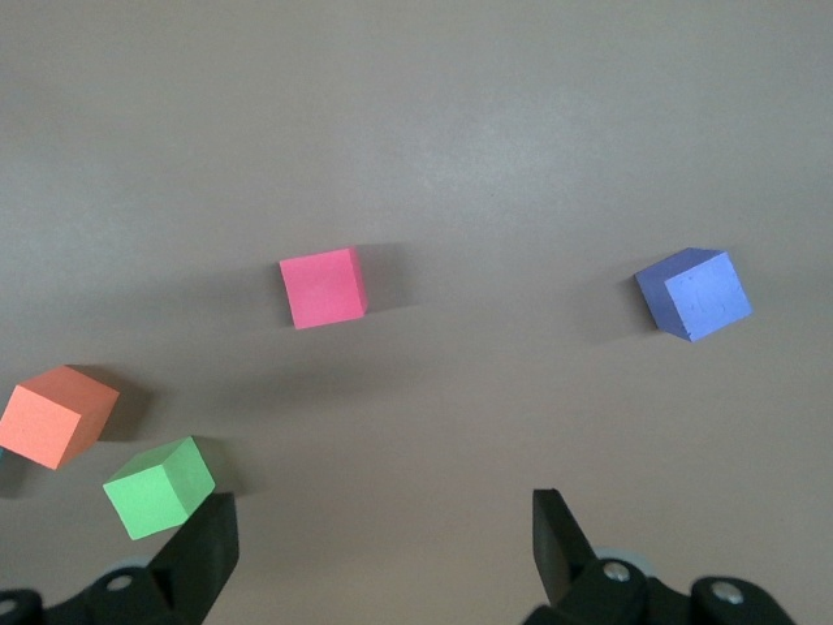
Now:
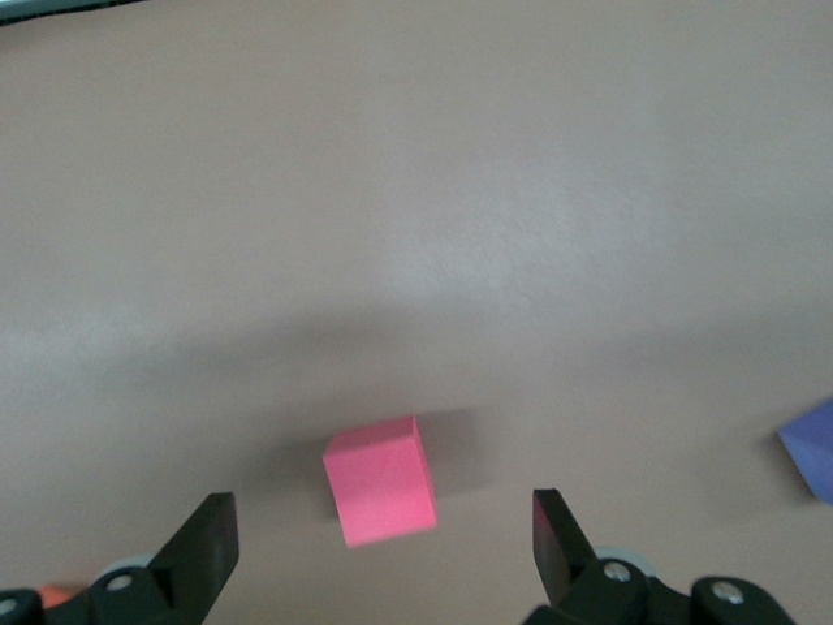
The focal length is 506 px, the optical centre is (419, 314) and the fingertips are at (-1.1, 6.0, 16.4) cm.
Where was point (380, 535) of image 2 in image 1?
[321, 321]
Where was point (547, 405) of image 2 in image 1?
[460, 244]
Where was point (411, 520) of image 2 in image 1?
[345, 313]
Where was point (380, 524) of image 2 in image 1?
[321, 313]
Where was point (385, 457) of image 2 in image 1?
[327, 264]
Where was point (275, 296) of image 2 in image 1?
[245, 143]
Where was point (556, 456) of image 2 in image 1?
[465, 284]
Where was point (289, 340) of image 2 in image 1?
[256, 180]
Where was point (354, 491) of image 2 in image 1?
[303, 287]
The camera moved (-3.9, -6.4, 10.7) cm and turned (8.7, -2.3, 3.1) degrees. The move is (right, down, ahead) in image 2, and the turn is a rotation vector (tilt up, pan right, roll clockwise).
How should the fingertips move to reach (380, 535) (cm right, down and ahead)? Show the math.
In image 1: (321, 321)
Lens distortion: small
Corrected for the turn = (321, 321) rotated by (-8.7, 2.3, -3.1) degrees = (343, 403)
Shift in y = 403 - 535 = -132 px
Pixels from centre = 403 - 314 = 89 px
Depth = (focal length * move down - pixels from centre * move ahead) / shift = (506 * (-6.4) - 89 * 10.7) / (-132) = (-3238.4 - 952.3) / (-132) = -4190.7 / (-132) = 31.7 cm
Right of the camera ≈ -2.5 cm
Down from the camera ≈ 14.0 cm
Offset = (right, down, depth) - fingertips = (-2.5, 14.0, 31.7) - (-1.1, 6.0, 16.4) = (-1.4, 8.0, 15.3) cm
Would the fingertips close on that exact spot? no
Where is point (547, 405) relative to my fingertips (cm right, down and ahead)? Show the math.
In image 1: (460, 244)
Lens distortion: small
Corrected for the turn = (460, 244) rotated by (-8.7, 2.3, -3.1) degrees = (478, 318)
Shift in y = 318 - 405 = -87 px
Pixels from centre = 318 - 314 = 4 px
Depth = (focal length * move down - pixels from centre * move ahead) / shift = (506 * (-6.4) - 4 * 10.7) / (-87) = (-3238.4 - 42.8) / (-87) = -3281.2 / (-87) = 37.7 cm
Right of the camera = (x - centre x) * depth / focal length = (547 - 419) * 37.7 / 506 = 9.5 cm
Down from the camera = (y - centre y) * depth / focal length = (405 - 314) * 37.7 / 506 = 6.8 cm
Offset = (right, down, depth) - fingertips = (9.5, 6.8, 37.7) - (-1.1, 6.0, 16.4) = (10.6, 0.8, 21.3) cm
Would the fingertips close on that exact spot? no
